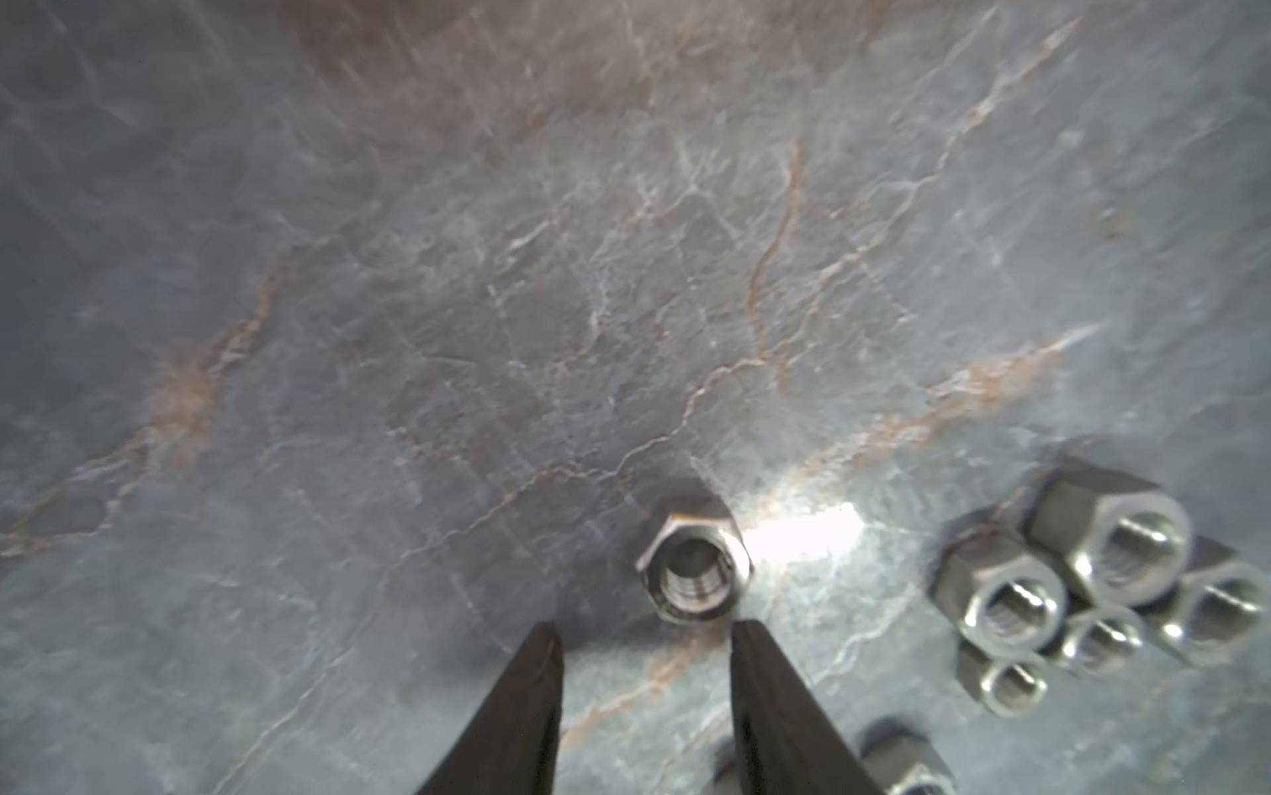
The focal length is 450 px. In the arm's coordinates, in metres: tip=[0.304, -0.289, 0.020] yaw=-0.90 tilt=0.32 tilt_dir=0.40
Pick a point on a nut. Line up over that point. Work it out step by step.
Nut: pixel (1109, 523)
Spot straight below the gripper: (639, 624)
Offset right in the image ≈ 0.096 m
Offset up in the image ≈ 0.025 m
Image right, in the arm's axes = (cos(yaw), sin(yaw)) = (cos(-0.90), sin(-0.90)) = (0.622, -0.783)
Image up, in the arm's axes = (-sin(yaw), cos(yaw)) = (0.783, 0.622)
Move = offset right × image right + offset up × image up = 0.096 × (0.622, -0.783) + 0.025 × (0.783, 0.622) = (0.079, -0.060) m
Target = tip + move = (0.304, -0.289) + (0.079, -0.060) = (0.383, -0.349) m
Length of the move = √(0.079² + (-0.060)²) = 0.099 m
Lined up before moving (within 0.02 m)? 0.099 ≥ 0.02, so no
